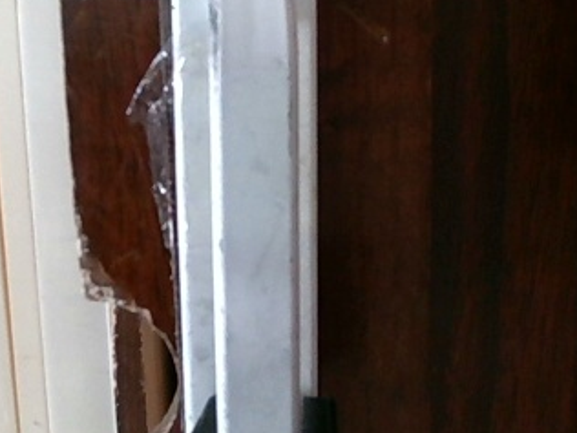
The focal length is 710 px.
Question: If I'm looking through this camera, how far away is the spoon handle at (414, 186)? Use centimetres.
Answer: Can't see any spoon handle

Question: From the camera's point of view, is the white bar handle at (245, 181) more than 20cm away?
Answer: No

